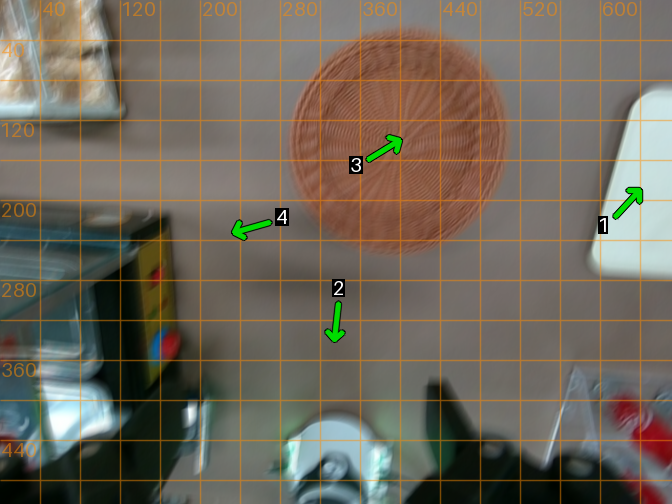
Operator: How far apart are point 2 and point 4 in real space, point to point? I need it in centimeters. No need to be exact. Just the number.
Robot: 25
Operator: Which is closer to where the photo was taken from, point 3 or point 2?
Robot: point 3
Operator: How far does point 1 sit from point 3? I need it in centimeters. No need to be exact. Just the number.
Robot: 36
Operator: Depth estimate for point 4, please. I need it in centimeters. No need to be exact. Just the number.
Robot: 66
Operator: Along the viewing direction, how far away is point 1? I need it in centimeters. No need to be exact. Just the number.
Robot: 59
